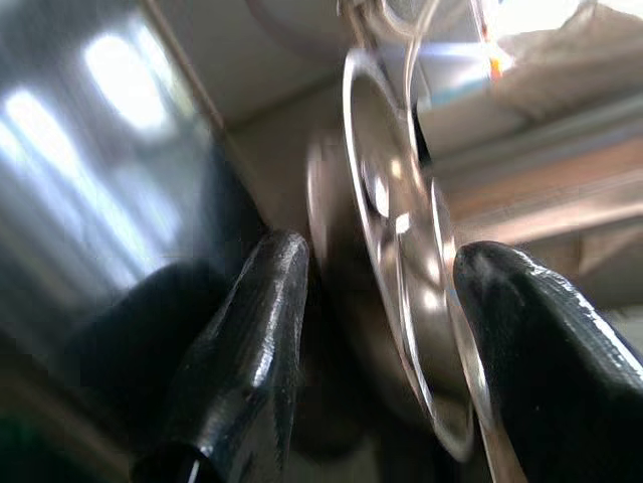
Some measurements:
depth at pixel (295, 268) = 8.0 centimeters
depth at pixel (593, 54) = 38.3 centimeters
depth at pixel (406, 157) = 24.4 centimeters
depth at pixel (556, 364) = 6.2 centimeters
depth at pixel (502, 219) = 36.6 centimeters
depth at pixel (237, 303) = 6.6 centimeters
